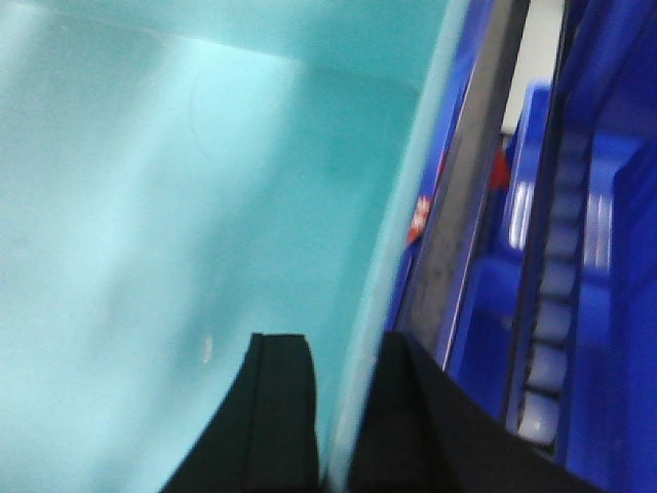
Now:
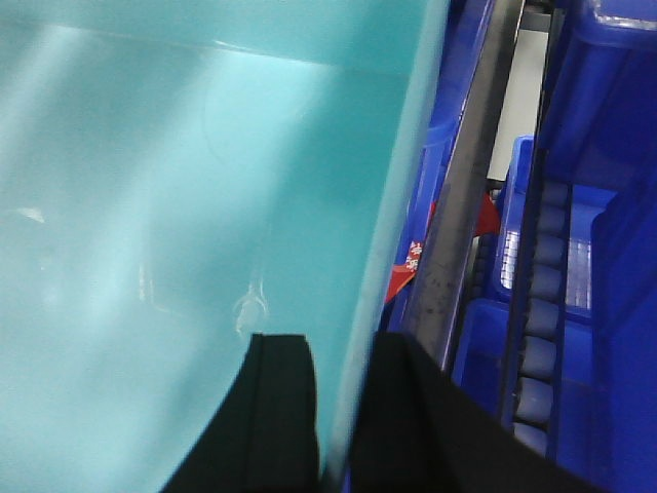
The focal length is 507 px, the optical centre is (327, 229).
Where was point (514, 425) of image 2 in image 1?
[525, 395]
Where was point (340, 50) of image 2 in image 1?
out of view
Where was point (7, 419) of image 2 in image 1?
out of view
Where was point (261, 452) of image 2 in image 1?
on the gripper
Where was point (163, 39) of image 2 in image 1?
out of view
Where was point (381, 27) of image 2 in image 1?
out of view
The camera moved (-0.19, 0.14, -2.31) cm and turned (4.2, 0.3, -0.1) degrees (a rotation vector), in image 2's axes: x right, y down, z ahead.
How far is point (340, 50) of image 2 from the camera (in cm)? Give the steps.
In image 1: out of view, so can't triangulate
Estimated depth: about 22.3 cm
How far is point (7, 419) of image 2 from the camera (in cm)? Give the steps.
In image 1: out of view, so can't triangulate
Estimated depth: about 20.3 cm
